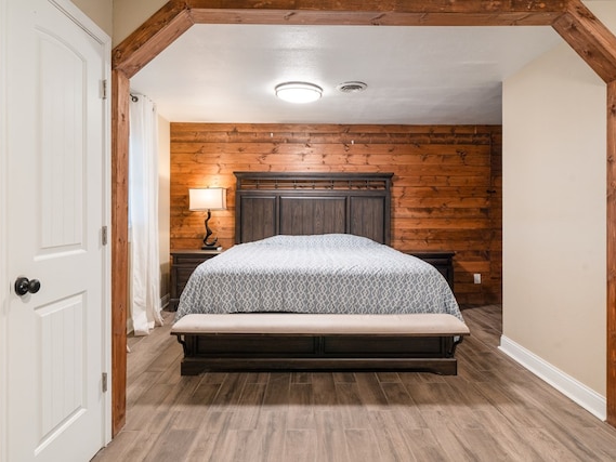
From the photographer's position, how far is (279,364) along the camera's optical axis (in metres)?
2.82

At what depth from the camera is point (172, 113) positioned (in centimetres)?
480

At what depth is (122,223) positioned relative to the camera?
207 centimetres

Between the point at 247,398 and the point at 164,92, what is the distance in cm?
317

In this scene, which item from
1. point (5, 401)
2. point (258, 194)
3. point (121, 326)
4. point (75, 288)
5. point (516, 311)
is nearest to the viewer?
point (5, 401)

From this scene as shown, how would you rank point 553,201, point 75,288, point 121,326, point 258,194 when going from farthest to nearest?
point 258,194, point 553,201, point 121,326, point 75,288

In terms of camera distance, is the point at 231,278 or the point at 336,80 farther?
the point at 336,80

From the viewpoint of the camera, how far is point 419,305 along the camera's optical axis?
296cm

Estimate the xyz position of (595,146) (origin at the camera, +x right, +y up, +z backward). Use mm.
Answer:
(1777, 521, -2303)

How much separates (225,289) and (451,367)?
1812 mm

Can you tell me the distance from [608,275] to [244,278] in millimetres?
2354

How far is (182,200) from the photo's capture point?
17.3 feet

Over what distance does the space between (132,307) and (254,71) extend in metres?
2.63

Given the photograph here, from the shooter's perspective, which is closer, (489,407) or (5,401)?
(5,401)

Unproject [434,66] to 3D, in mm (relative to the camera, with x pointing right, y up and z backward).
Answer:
(1089, 1413, -3237)

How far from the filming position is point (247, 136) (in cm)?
525

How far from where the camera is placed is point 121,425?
6.91 feet

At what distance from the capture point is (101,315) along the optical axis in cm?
191

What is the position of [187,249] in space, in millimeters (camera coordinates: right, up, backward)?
(-1645, -252, -5244)

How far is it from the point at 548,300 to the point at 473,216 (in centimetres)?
265

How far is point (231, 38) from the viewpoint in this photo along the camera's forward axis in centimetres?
275

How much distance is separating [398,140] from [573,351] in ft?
11.4

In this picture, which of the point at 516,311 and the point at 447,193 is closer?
the point at 516,311
